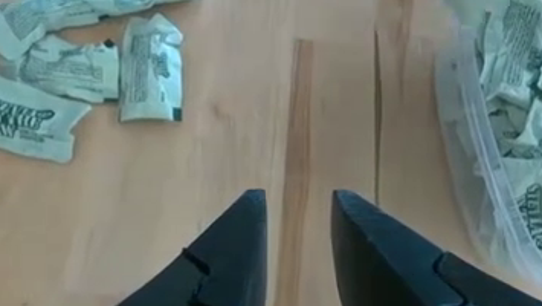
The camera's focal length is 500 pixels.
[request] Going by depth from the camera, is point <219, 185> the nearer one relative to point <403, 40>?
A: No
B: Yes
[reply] B: Yes
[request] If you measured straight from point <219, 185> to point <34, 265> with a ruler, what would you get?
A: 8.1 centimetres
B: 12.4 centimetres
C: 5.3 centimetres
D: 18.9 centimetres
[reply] A: 8.1 centimetres
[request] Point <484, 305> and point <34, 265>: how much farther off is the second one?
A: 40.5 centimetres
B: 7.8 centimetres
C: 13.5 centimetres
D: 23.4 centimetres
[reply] C: 13.5 centimetres
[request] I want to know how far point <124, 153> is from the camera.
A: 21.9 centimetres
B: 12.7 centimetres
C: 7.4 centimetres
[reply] A: 21.9 centimetres
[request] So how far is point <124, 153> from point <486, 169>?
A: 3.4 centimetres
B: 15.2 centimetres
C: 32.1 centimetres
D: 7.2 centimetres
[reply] B: 15.2 centimetres
